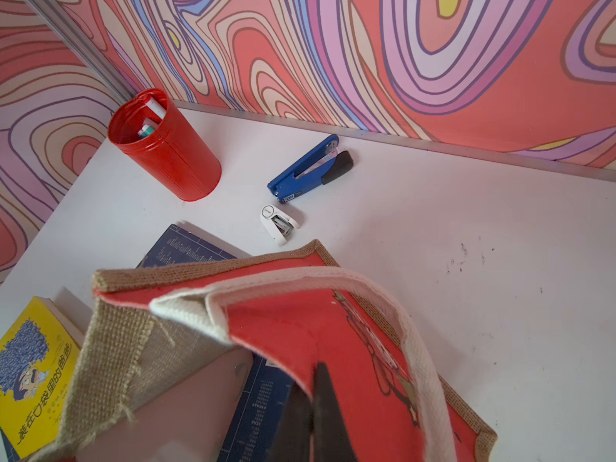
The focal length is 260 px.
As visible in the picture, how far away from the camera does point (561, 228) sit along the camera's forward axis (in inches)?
14.21

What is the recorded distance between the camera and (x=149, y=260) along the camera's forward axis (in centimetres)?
45.1

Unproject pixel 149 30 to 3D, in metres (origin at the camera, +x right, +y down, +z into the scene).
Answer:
(-0.315, -0.374, 0.524)

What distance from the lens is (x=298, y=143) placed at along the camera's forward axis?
52.0 cm

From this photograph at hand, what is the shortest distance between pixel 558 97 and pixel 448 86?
0.461 feet

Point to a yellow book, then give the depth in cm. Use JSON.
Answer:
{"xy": [25, 372], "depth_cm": 41.1}

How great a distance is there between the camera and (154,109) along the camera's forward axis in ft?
1.429

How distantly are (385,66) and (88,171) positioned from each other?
2.215ft

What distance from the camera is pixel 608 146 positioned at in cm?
37.1

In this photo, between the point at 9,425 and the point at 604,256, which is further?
the point at 9,425

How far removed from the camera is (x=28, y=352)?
42.3cm

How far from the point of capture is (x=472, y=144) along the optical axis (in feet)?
1.488

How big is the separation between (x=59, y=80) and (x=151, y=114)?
1.137ft

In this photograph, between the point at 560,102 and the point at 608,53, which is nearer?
the point at 608,53

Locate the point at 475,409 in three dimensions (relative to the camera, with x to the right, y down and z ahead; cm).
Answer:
(20.2, 20.0, 30.6)

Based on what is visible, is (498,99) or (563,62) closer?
(563,62)

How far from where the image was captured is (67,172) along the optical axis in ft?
2.126

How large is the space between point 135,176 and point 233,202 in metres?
0.256
